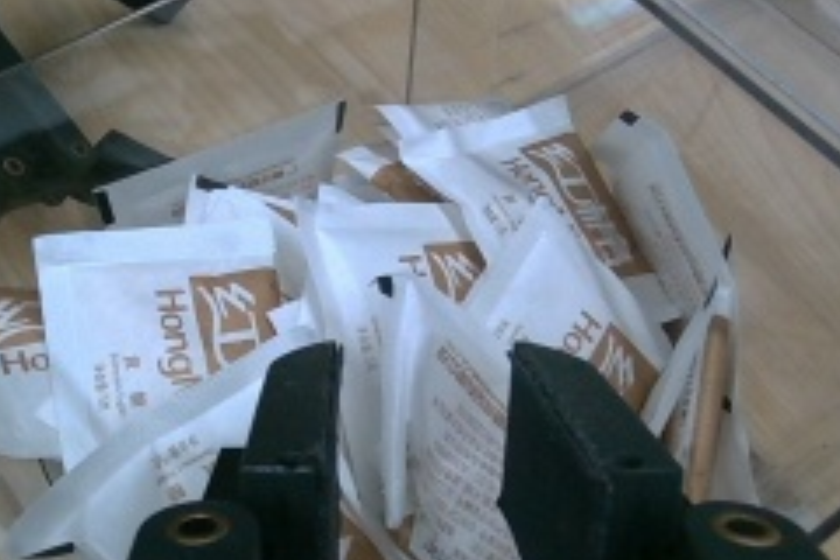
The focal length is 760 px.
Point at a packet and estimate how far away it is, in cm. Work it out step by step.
Pixel: (162, 295)
Endpoints: (51, 351), (270, 322)
Size in pixels = sqrt((270 - 51)**2 + (351 - 322)**2) = 221 px
True size ~ 4.3 cm
Distance = focal length * true size / size in pixels = 760 * 4.3 / 221 = 14.8 cm
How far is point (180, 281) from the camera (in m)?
0.159
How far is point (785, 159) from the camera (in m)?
0.260
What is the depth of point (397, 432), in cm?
12.6
